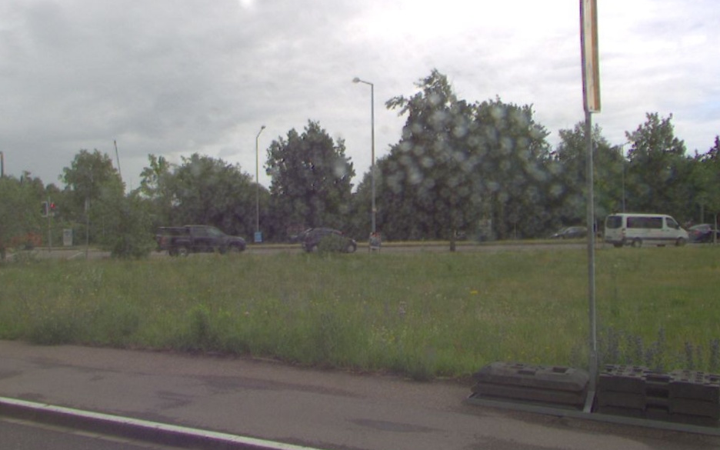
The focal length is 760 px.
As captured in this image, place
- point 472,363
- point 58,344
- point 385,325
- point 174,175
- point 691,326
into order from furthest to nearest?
point 174,175 > point 691,326 > point 385,325 > point 58,344 > point 472,363

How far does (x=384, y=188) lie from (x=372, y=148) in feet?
93.9

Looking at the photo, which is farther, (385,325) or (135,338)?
(385,325)

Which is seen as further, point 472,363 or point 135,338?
point 135,338

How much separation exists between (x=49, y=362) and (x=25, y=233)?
60.9 feet

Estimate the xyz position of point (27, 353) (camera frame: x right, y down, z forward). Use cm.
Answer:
(-392, 146, 853)

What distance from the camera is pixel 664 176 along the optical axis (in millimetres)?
83655

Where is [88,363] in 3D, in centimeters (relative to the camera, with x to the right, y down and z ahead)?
(-297, 146, 799)

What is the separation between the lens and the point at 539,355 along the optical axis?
27.1 ft

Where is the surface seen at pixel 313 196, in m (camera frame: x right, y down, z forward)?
(-4.36, -2.50, 69.27)

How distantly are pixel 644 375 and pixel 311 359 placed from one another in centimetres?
326

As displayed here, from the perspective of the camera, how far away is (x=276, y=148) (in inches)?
2709

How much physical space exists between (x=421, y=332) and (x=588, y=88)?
4.52m

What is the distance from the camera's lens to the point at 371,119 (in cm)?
4378

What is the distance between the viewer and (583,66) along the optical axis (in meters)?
5.77

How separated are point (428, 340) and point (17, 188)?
22.5 meters

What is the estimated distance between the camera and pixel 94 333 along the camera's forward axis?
9.42 metres

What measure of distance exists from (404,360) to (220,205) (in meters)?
59.7

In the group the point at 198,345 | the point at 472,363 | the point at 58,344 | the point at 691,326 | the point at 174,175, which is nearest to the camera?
the point at 472,363

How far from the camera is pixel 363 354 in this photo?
25.8 feet

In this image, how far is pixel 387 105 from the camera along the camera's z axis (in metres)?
46.9

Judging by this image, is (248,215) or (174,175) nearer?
(174,175)

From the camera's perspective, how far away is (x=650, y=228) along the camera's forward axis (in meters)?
53.9
